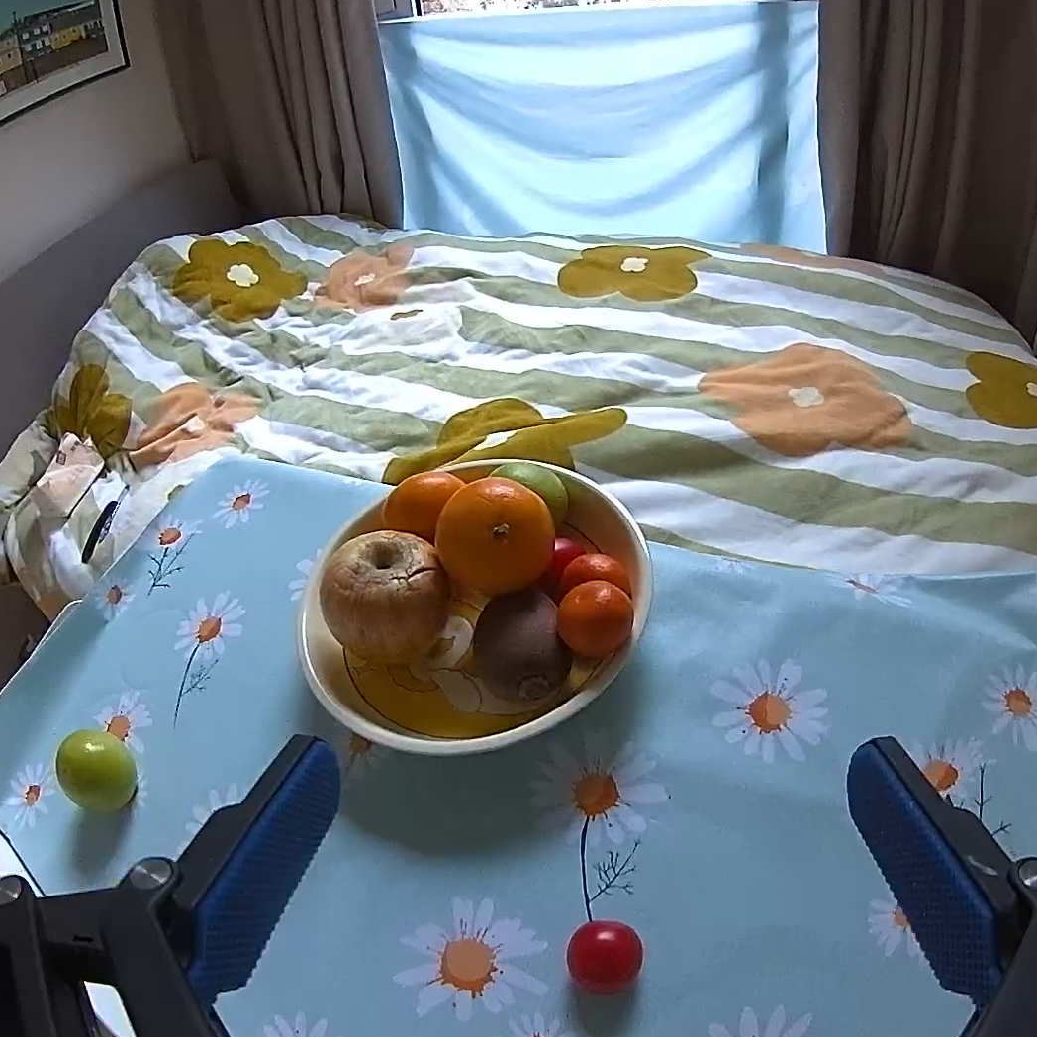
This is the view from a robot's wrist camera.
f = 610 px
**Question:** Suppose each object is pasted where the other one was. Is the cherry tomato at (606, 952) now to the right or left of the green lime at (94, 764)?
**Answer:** Left.

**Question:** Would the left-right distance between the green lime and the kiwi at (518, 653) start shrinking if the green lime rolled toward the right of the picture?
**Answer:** Yes.

